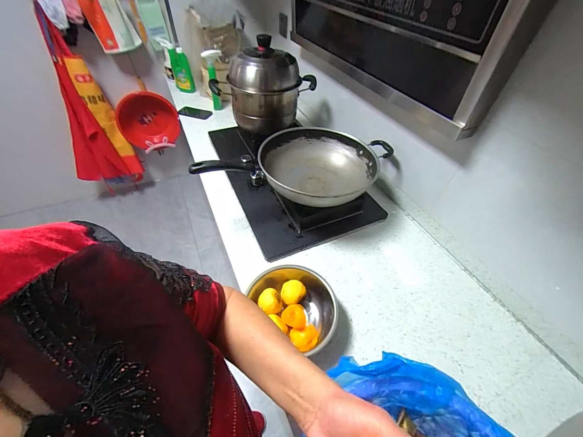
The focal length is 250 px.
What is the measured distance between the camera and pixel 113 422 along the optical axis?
6.47 inches

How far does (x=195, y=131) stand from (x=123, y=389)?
48.10 inches

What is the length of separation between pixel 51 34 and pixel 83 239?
5.729 ft

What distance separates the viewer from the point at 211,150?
45.53 inches

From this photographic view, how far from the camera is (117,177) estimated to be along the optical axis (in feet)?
5.939

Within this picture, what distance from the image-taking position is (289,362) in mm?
284

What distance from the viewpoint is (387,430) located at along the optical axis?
188 millimetres

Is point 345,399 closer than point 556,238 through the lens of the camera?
Yes

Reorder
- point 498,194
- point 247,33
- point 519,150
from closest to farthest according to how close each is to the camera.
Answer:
point 519,150, point 498,194, point 247,33

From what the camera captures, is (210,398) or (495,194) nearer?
(210,398)

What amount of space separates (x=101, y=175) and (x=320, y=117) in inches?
60.71

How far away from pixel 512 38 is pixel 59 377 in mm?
735

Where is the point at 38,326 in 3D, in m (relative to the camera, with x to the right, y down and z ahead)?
(-0.161, 0.069, 0.162)

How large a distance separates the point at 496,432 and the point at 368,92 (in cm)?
88.4

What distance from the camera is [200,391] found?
0.211 m

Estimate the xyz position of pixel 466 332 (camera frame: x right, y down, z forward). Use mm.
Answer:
(409, 268, 594)

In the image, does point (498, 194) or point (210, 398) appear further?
point (498, 194)

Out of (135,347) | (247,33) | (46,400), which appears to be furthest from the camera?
(247,33)

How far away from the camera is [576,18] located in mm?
411

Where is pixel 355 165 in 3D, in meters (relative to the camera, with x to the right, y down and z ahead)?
(0.212, -0.174, 0.841)

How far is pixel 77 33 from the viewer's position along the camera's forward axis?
141.4cm

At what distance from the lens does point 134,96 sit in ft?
5.649

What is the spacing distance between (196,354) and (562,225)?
70.6 cm
